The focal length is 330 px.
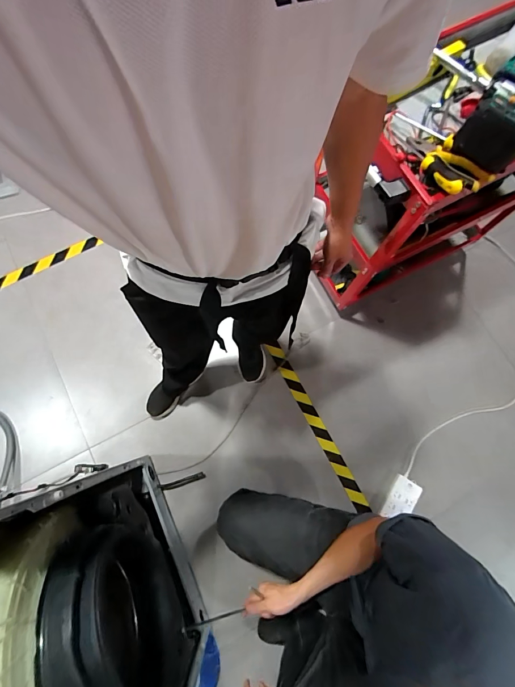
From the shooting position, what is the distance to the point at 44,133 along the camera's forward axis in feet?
0.665

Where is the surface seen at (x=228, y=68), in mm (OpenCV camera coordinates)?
(-17, -156, 185)

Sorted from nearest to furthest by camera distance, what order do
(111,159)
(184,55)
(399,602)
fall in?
(184,55), (111,159), (399,602)

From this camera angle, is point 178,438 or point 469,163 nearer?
point 469,163

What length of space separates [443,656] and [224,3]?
0.759 meters

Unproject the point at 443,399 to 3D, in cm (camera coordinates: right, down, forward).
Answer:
(68.5, 20.5, 120.2)

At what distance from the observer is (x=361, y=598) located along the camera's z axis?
0.749 m

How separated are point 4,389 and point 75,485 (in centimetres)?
73.4

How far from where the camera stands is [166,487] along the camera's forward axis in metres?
1.158

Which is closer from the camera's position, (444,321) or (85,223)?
(85,223)

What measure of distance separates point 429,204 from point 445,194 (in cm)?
3.2

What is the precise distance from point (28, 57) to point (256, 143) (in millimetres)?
131

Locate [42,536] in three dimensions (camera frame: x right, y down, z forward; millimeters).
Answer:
(-427, 382, 649)

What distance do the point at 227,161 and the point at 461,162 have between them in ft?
2.041

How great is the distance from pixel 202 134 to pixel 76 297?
4.301 ft

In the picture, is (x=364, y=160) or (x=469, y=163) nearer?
(x=364, y=160)

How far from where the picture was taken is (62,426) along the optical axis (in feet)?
4.067

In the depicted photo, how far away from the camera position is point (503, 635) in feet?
1.536

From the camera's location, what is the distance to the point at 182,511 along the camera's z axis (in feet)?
3.762

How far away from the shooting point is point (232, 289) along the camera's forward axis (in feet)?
1.589

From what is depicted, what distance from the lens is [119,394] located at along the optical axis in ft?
4.140

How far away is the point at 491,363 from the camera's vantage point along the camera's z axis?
3.845 ft

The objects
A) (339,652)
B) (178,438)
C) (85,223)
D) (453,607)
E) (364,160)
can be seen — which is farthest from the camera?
(178,438)
